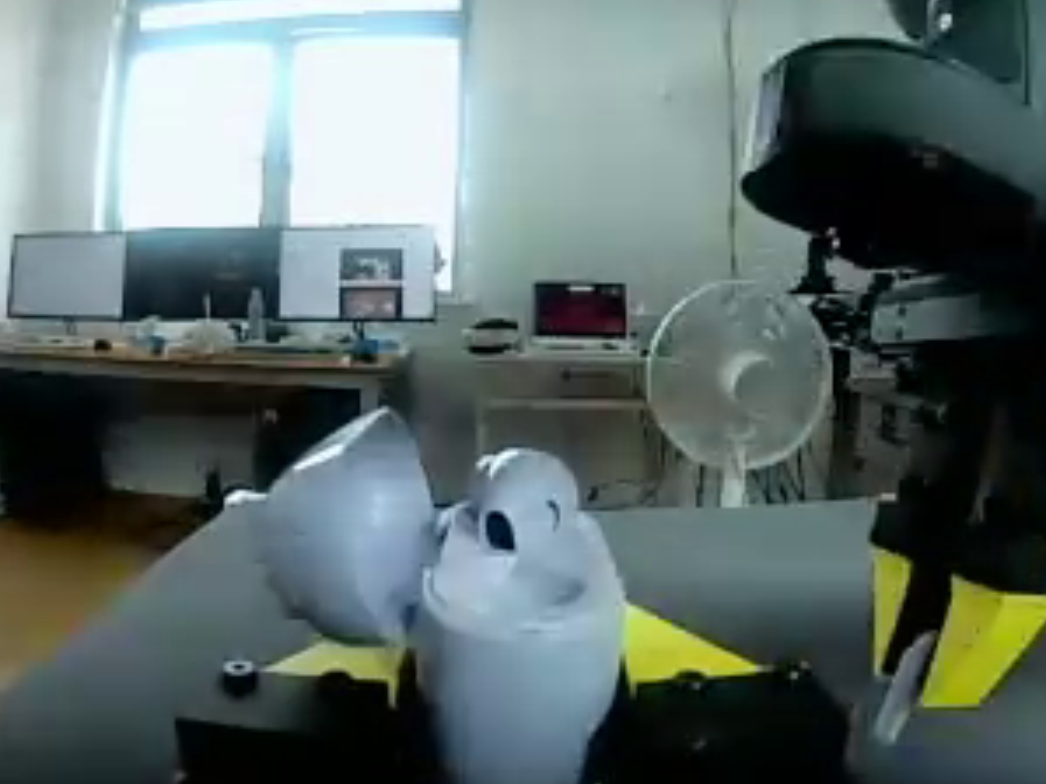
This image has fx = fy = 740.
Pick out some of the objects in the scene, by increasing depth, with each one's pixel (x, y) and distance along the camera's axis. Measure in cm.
1. white electric fan: [736, 379]; 117.0 cm
2. computer monitor: [54, 274]; 246.4 cm
3. computer monitor: [211, 271]; 249.9 cm
4. computer monitor: [327, 274]; 252.5 cm
5. wooden desk: [603, 383]; 257.7 cm
6. computer monitor: [561, 309]; 265.5 cm

